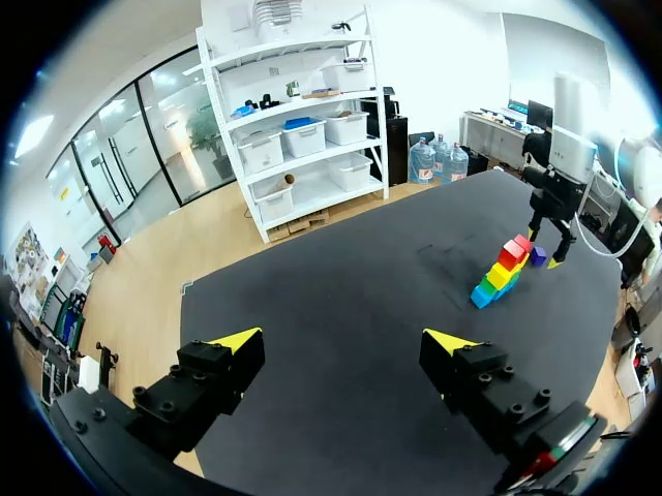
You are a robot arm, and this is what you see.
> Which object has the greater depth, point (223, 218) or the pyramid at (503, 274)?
Point (223, 218)
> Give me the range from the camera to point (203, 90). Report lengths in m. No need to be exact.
About 1.71 meters
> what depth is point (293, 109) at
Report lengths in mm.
About 1153 millimeters
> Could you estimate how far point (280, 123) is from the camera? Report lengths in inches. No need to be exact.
About 59 inches
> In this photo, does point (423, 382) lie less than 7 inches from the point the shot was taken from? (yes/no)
No
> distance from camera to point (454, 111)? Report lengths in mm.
About 2037 millimeters
